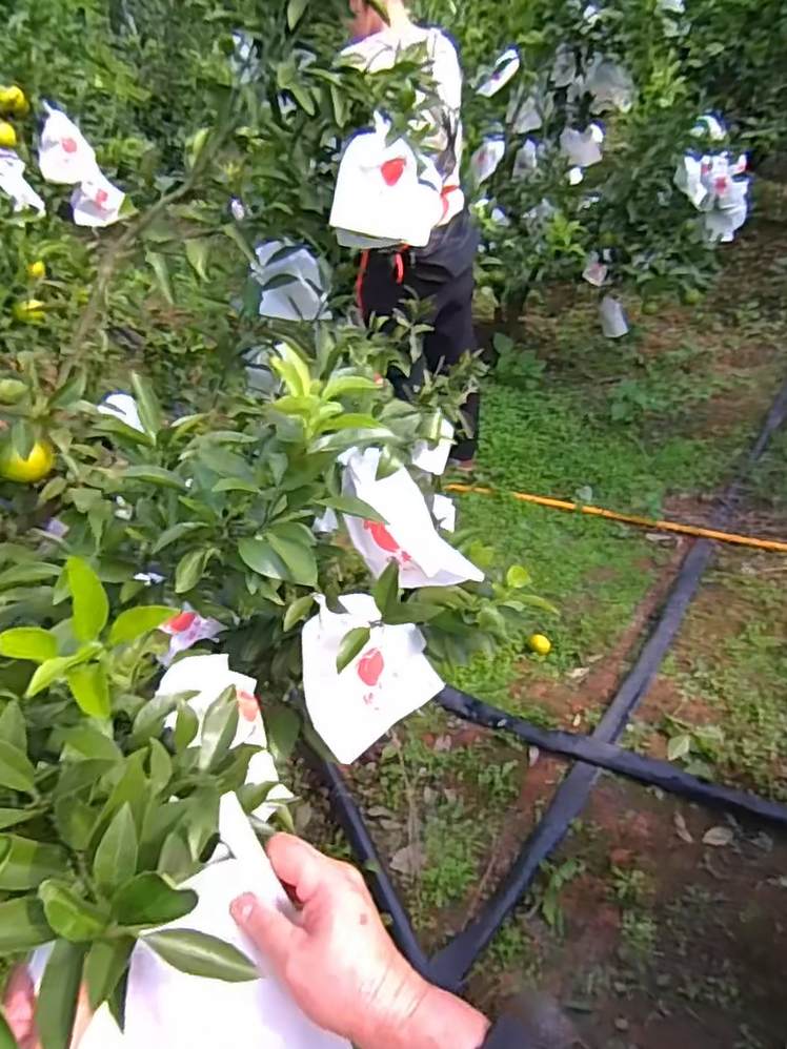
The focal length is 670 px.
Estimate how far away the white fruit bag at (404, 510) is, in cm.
67.1
